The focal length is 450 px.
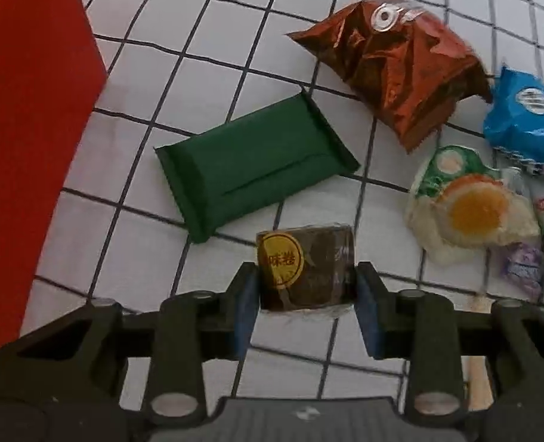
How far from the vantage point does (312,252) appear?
0.14 metres

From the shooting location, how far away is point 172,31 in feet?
0.80

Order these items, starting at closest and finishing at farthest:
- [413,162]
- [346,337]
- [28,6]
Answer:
[28,6], [346,337], [413,162]

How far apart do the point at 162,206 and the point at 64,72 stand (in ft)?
0.26

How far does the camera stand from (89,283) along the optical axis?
0.20m

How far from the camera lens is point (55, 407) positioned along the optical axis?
60mm

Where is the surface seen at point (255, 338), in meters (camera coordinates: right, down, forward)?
(-0.008, 0.054, 0.202)

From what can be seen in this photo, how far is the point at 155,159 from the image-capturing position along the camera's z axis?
221 mm

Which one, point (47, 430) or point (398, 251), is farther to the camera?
point (398, 251)

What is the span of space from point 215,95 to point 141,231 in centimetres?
8.3

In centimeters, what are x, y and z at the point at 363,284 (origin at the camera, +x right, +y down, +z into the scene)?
(2.5, 1.8, 12.0)

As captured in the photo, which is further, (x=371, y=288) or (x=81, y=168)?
(x=81, y=168)

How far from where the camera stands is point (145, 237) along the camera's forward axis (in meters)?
0.21

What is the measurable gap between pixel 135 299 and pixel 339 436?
163 mm

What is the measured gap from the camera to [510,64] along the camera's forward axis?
0.848 ft

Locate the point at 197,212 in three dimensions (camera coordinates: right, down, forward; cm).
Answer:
(-3.5, -0.4, 20.9)

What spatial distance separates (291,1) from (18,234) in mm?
207

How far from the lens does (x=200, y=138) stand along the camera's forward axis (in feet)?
0.71

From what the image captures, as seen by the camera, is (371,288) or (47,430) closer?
(47,430)

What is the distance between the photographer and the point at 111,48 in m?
0.24

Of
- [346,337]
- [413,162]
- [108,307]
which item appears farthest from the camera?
[413,162]

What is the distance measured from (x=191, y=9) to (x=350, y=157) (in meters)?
0.14

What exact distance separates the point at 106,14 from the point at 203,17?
0.06 metres
